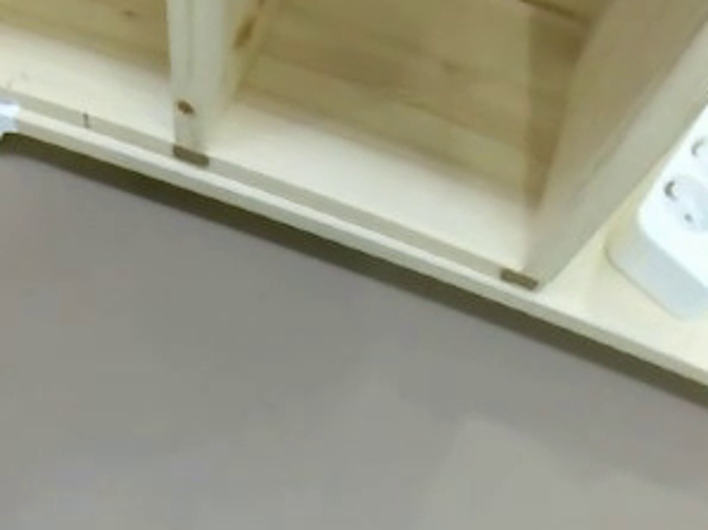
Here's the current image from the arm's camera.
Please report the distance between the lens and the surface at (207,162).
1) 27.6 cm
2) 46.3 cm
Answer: 2
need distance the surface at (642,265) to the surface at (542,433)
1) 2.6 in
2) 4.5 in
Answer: 2
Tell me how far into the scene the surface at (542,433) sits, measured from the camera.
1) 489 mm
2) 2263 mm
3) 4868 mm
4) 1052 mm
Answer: 1
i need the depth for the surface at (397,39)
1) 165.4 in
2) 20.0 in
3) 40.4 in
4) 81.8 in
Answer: 2
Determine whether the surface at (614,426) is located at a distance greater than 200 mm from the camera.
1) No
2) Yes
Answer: 2
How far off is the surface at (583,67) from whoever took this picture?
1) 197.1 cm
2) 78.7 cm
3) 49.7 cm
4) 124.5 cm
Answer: 3
